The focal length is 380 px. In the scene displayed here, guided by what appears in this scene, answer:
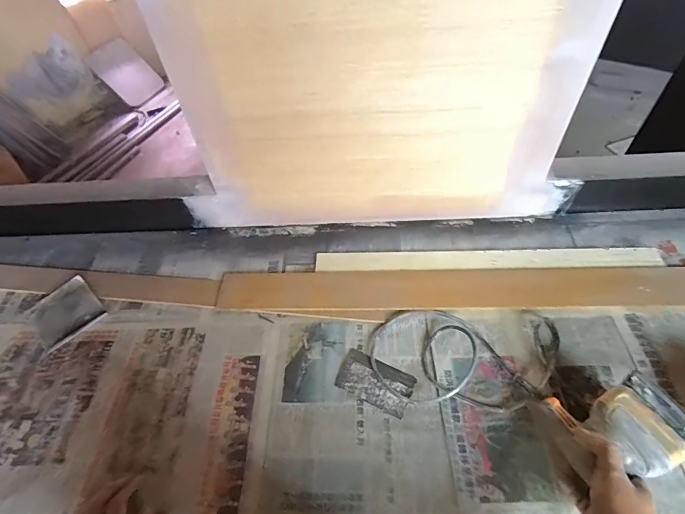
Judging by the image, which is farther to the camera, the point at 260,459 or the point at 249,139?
the point at 249,139

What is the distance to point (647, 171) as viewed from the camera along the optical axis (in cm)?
73.4

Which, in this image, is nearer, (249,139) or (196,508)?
(196,508)

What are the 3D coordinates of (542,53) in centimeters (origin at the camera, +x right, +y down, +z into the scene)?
(28.9, -29.4, 55.6)

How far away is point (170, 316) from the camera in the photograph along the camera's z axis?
2.342ft

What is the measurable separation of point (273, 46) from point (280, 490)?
0.639 m

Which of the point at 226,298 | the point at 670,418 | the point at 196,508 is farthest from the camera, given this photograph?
the point at 226,298

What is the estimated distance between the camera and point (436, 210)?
0.820m

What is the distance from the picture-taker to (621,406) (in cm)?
48.6

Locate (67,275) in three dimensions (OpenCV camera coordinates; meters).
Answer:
(-0.567, 0.039, 0.782)

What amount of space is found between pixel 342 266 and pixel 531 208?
1.328 feet

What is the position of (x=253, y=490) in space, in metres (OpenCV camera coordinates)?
(-0.123, 0.324, 0.530)

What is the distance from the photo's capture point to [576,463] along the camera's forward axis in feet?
1.682

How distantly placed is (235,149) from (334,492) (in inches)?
22.65

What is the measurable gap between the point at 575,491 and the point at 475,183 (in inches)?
20.28

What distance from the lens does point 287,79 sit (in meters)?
0.609

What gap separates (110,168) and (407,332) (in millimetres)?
2468

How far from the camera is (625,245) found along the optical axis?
754mm

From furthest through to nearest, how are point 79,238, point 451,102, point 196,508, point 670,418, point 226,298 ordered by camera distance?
point 79,238
point 226,298
point 451,102
point 196,508
point 670,418

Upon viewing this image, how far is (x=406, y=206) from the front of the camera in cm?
81.5

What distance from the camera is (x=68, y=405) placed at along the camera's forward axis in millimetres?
621

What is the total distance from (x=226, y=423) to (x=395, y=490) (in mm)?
269

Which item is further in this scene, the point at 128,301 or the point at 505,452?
the point at 128,301
